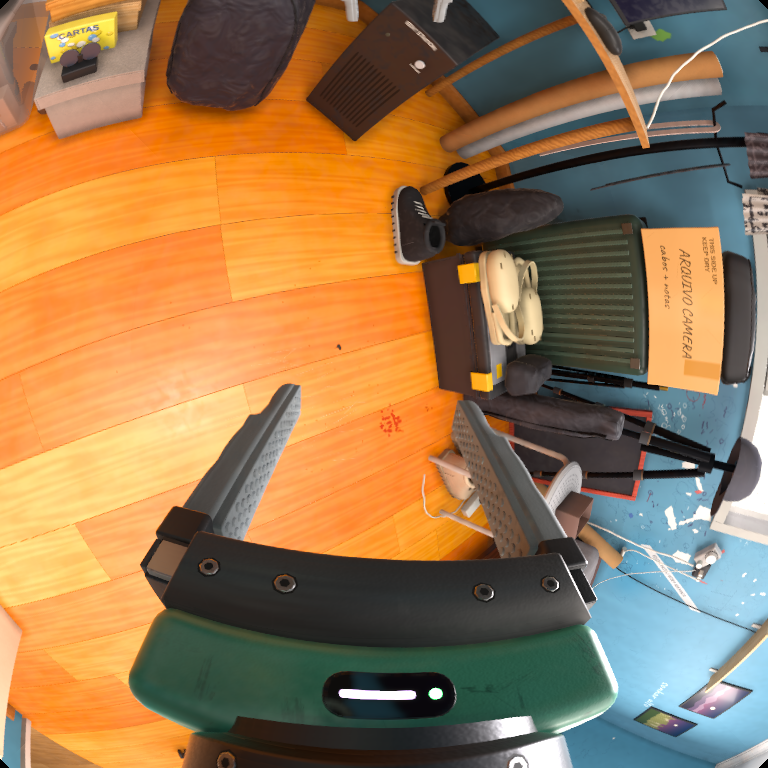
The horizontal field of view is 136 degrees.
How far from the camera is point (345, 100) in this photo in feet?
1.983

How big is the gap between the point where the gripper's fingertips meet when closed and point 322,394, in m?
0.672

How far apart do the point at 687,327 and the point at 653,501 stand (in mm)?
806

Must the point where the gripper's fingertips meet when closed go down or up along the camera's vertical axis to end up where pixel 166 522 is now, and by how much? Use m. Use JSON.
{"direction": "down", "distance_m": 0.022}

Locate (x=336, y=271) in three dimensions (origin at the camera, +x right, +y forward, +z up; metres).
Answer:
(-0.122, 0.794, 0.290)

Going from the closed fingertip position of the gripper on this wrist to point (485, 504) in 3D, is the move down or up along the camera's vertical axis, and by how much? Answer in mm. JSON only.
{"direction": "down", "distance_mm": 32}

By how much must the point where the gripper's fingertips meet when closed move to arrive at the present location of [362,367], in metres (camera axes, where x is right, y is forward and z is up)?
(-0.056, 0.711, 0.057)

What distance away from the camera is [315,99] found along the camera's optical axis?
2.053 ft

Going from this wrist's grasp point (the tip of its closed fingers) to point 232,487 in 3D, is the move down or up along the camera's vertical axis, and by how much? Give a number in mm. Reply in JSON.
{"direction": "down", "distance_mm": 18}

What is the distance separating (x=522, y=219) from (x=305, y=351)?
650mm

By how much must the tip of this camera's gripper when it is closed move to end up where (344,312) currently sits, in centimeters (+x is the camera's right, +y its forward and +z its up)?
(-10.0, 65.7, 19.8)

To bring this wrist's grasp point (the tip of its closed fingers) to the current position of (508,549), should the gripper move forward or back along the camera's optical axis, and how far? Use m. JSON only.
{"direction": "back", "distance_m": 0.082}

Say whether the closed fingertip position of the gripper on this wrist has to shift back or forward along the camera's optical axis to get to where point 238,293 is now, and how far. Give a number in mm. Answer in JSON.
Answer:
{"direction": "forward", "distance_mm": 496}

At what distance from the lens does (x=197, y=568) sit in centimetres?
4.7

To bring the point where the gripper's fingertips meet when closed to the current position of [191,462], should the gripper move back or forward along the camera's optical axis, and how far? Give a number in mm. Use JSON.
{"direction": "forward", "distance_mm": 477}

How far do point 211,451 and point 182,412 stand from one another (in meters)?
0.115

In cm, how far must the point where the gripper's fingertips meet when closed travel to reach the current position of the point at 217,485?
9.8

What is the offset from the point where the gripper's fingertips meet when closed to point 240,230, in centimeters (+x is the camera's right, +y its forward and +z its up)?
(-32.8, 47.0, 36.6)

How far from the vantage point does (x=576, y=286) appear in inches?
30.66

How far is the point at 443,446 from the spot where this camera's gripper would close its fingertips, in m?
0.986
